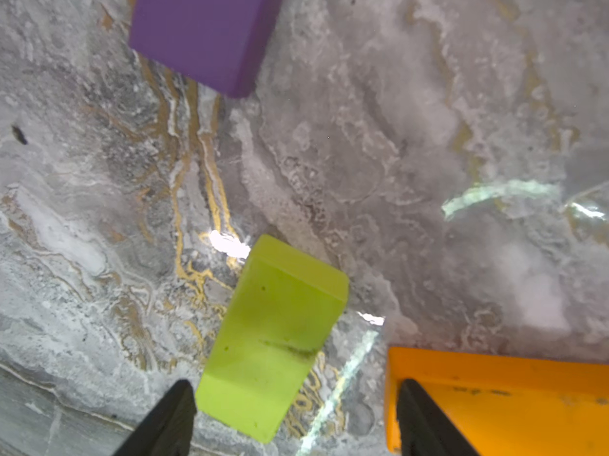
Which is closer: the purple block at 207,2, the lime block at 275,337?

The purple block

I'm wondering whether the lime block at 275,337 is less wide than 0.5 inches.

No

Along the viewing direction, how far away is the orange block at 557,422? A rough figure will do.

4 inches

